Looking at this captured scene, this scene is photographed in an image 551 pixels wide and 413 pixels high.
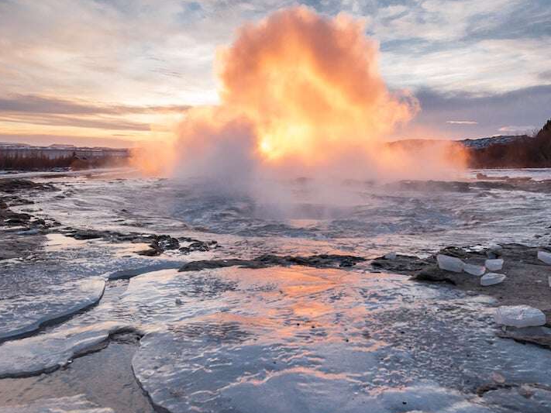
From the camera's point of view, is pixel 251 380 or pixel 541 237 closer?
pixel 251 380

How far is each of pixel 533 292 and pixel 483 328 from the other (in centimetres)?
172

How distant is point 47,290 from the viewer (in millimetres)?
5908

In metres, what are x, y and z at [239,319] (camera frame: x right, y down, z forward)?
(-0.40, 1.30, 4.83)

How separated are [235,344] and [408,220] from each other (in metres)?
9.68

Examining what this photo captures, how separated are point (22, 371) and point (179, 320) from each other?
1.53m

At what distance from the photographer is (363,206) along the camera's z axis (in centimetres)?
1537

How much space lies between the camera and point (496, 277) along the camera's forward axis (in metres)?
5.91

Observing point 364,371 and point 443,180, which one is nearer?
point 364,371

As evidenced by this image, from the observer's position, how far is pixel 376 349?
392 cm

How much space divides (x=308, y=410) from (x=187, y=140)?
96.5 ft

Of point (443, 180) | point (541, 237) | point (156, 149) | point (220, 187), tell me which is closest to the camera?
point (541, 237)

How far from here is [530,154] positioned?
226ft

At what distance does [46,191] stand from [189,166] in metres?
9.33

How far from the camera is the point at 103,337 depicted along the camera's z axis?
4456 mm

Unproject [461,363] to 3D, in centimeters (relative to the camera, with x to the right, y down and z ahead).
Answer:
(165, 138, 357)

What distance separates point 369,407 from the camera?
299cm

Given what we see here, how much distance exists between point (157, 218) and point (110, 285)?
749 cm

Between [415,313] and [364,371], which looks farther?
[415,313]

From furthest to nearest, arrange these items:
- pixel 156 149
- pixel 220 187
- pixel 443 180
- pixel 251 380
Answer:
pixel 156 149 → pixel 443 180 → pixel 220 187 → pixel 251 380

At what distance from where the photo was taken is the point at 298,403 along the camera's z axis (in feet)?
10.2

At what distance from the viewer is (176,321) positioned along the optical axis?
189 inches

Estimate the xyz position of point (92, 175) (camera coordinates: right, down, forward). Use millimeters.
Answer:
(-15705, -2776, 36517)
